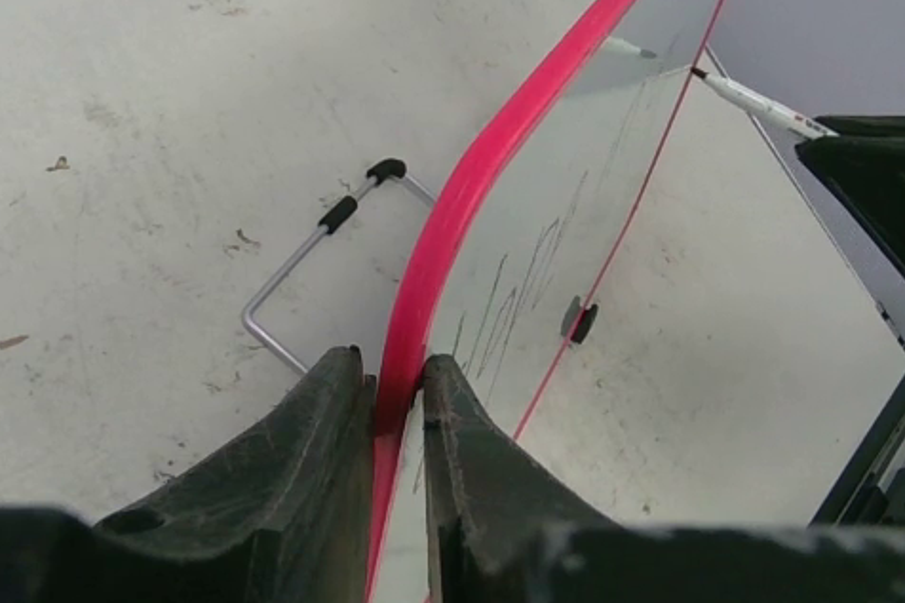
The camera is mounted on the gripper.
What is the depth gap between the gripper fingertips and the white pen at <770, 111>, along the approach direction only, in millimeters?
The forward distance from the fingertips along the gripper's pointing direction to the white pen at <770, 111> is 201 millimetres.

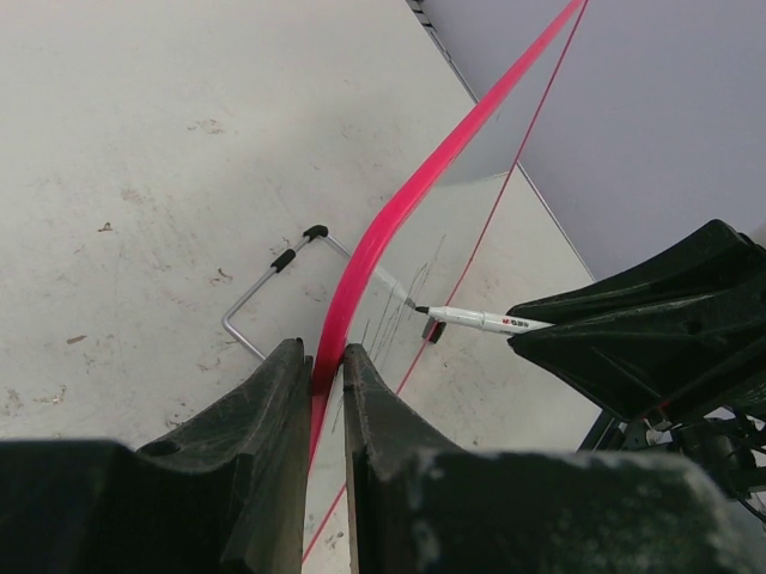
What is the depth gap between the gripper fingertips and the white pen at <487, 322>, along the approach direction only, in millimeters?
The forward distance from the fingertips along the gripper's pointing direction to the white pen at <487, 322> is 80 millimetres.

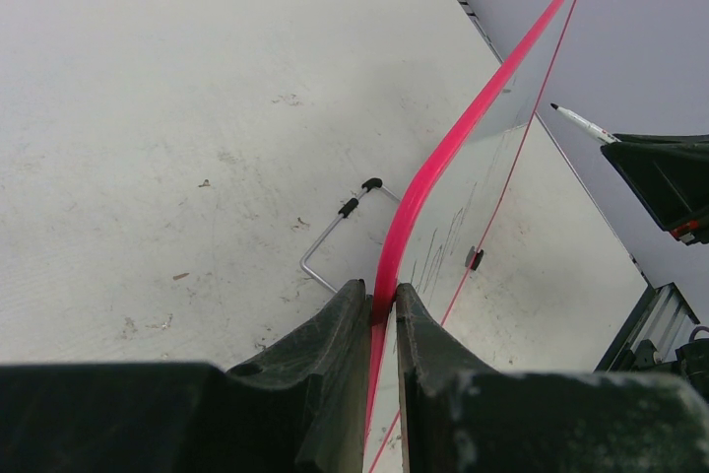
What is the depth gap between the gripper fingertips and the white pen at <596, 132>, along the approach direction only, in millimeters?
The forward distance from the fingertips along the gripper's pointing direction to the white pen at <596, 132> is 211 millimetres.

